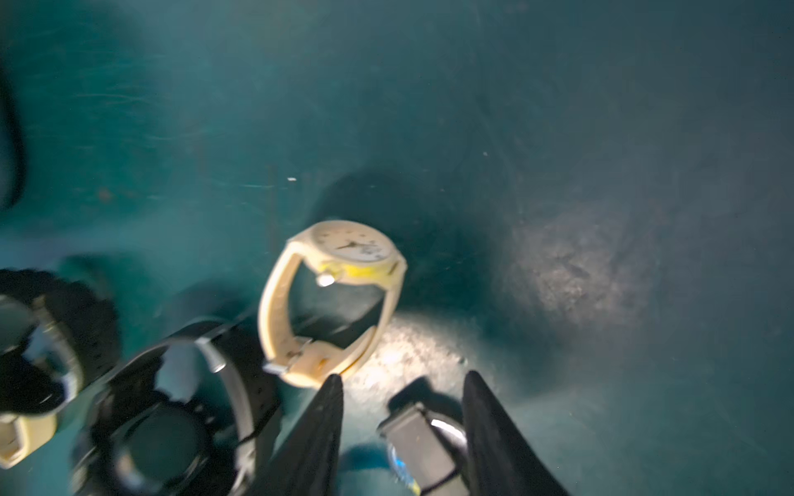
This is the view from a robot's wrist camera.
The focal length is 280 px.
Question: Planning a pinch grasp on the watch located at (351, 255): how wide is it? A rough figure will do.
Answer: Probably around 0.05 meters.

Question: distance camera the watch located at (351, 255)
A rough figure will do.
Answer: 0.09 meters.

